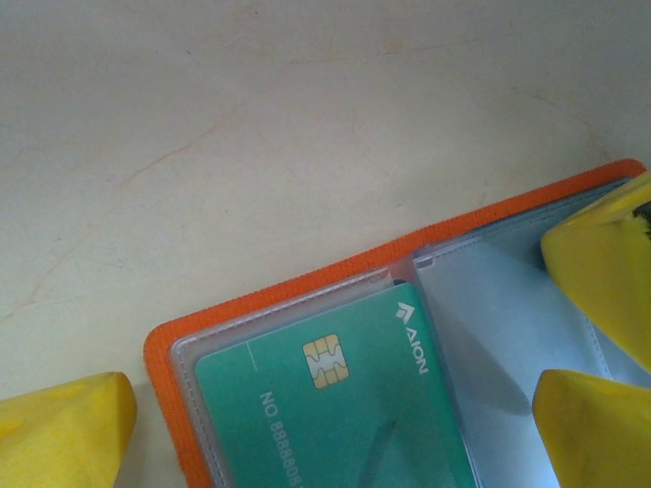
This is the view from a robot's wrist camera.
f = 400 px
- Distance of the spot at pixel column 345, row 437 from the lens, in inches? Return JSON.
- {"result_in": 3.7}
- Looking at this photo, what's the depth of the table at column 255, row 122, in inches? Return JSON.
- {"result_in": 4.1}
- Depth estimate for the spot at pixel column 174, row 421, please. Give it in inches. Return JSON.
- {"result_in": 3.8}
- Find the distance between the spot at pixel column 430, row 107 and the camera. Give it in inches. Return JSON.
- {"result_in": 4.3}
- Could you estimate how far the spot at pixel column 58, row 47 is from the camera, in inches? Return JSON.
- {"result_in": 3.9}
- Estimate the camera's range to the spot at pixel column 505, row 462. Give it in inches. Return JSON.
- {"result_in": 4.1}
